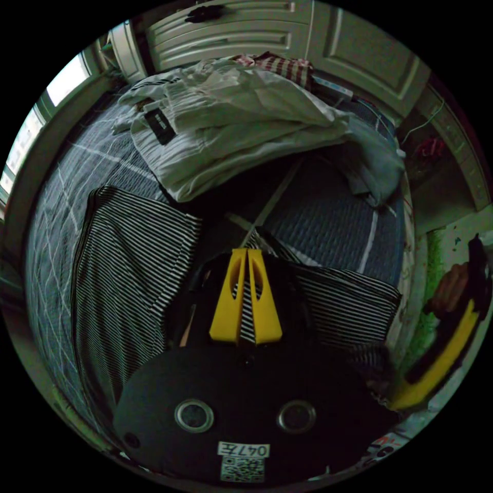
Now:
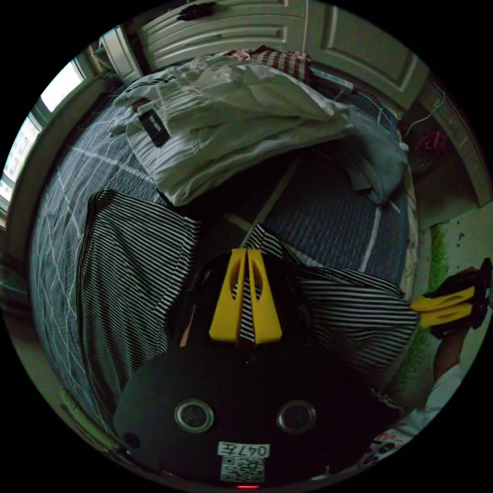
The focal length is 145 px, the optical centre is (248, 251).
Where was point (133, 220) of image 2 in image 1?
[133, 217]
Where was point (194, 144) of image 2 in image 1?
[199, 142]
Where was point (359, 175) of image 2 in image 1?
[357, 179]
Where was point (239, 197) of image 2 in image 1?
[240, 197]
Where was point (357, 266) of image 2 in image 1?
[356, 267]
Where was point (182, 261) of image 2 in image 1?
[182, 258]
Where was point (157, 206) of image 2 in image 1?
[158, 203]
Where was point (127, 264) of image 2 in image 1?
[125, 261]
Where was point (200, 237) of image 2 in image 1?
[200, 235]
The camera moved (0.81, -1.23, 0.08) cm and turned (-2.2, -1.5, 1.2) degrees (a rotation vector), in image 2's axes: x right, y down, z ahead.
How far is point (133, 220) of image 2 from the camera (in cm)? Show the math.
In image 1: (133, 217)
Lens distortion: too large to triangulate
Estimated depth ~ 29.1 cm
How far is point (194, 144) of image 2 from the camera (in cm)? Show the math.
In image 1: (199, 142)
Lens distortion: too large to triangulate
Estimated depth ~ 18.4 cm
